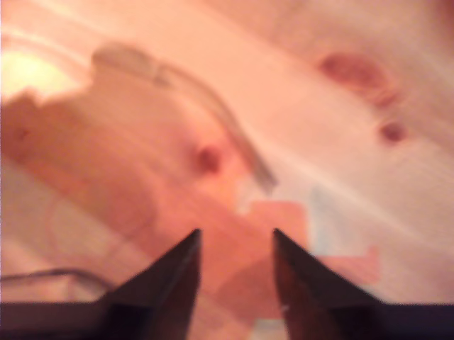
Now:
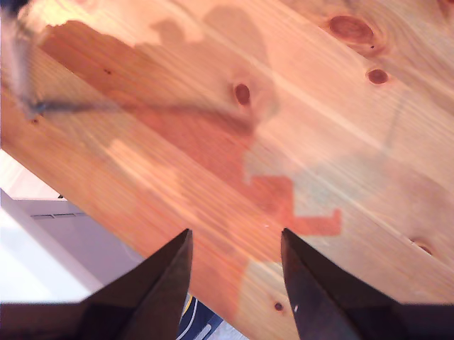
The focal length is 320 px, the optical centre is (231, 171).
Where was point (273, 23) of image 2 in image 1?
[249, 63]
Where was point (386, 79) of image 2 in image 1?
[406, 135]
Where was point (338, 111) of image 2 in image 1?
[343, 180]
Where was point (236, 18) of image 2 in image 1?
[199, 57]
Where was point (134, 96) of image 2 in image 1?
[59, 167]
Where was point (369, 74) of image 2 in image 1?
[381, 129]
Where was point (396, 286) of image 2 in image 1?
out of view
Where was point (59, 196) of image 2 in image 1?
out of view
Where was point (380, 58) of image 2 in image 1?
[395, 107]
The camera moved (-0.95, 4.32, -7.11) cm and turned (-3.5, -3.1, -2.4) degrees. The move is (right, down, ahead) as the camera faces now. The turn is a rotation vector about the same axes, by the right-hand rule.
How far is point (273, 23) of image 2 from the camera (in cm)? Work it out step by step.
Same point in image 1: (249, 63)
Lens distortion: small
With the camera's turn undone = (249, 63) rotated by (3.5, 3.1, 2.4) degrees = (272, 41)
Disparity in y = 41 - 23 = 18 px
Pixels from centre = 41 - 171 = -130 px
Depth = (focal length · move down - pixels from centre · move ahead) / disparity = (320 · 4.32 - (-130) · (-7.11)) / 18 = (1382.4 - 924.3) / 18 = 458.1 / 18 = 25.5 cm
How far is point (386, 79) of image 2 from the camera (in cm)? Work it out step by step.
Same point in image 1: (406, 135)
Lens distortion: small
With the camera's turn undone = (406, 135) rotated by (3.5, 3.1, 2.4) degrees = (433, 122)
Disparity in x = 433 - 386 = 47 px
Pixels from centre = 433 - 231 = 202 px
Depth = (focal length · move right - pixels from centre · move ahead) / disparity = (320 · (-0.95) - 202 · (-7.11)) / 47 = (-304 - (-1436.22)) / 47 = 1132.22 / 47 = 24.1 cm
